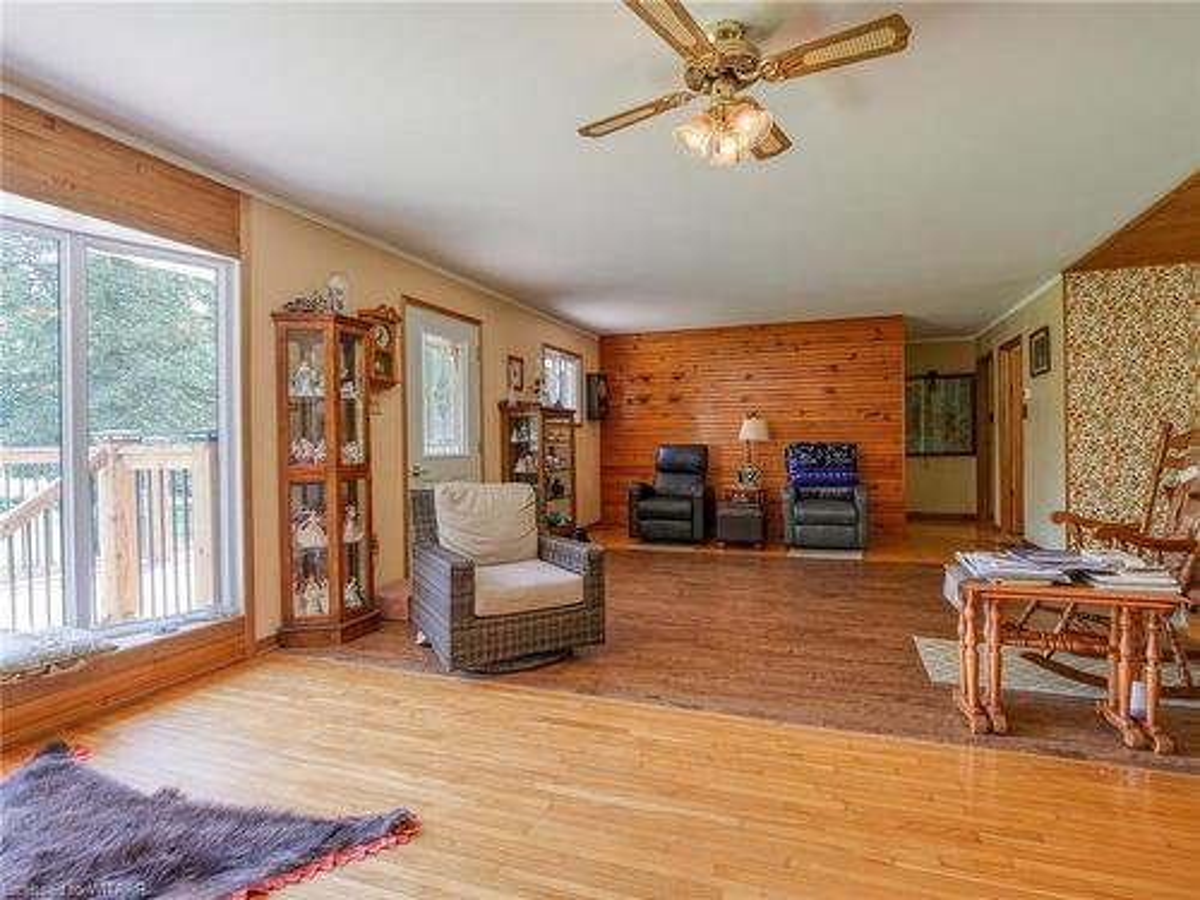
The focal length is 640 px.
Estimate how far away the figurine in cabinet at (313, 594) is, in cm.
343.2
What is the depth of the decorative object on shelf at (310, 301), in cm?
350.6
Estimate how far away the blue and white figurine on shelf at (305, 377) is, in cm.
342.0
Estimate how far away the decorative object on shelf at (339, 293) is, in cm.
364.5
